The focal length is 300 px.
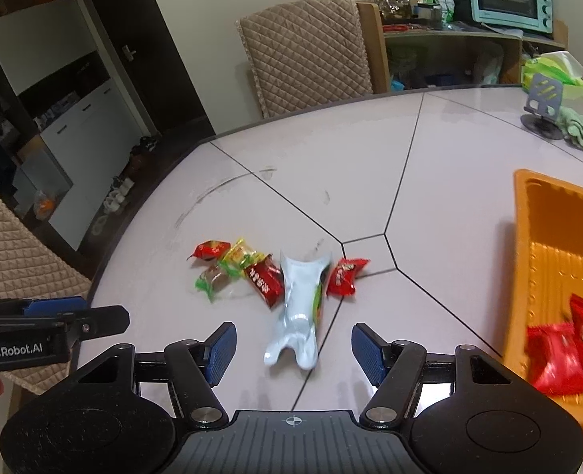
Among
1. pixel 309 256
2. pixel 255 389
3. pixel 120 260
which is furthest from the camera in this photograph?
pixel 120 260

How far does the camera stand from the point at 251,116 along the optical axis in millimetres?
1374

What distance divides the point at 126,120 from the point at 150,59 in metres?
0.648

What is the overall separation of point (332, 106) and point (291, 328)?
0.457 meters

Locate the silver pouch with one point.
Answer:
(300, 312)

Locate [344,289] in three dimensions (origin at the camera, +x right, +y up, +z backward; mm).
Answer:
(45, -45, -249)

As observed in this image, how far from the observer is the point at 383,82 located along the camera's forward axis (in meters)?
0.904

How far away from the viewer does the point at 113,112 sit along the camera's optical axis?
7.494 ft

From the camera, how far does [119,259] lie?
39.4 cm

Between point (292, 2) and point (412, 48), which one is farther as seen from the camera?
point (412, 48)

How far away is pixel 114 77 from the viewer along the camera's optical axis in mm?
2275

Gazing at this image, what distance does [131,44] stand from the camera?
7.104 ft

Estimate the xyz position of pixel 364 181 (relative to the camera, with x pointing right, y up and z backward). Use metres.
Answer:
(0.090, 0.069, -0.359)

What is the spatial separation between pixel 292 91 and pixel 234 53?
37.7cm

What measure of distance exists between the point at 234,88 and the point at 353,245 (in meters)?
1.239

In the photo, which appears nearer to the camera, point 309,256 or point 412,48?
point 309,256

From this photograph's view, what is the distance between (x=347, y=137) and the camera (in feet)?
1.440

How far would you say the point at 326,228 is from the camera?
32.2cm
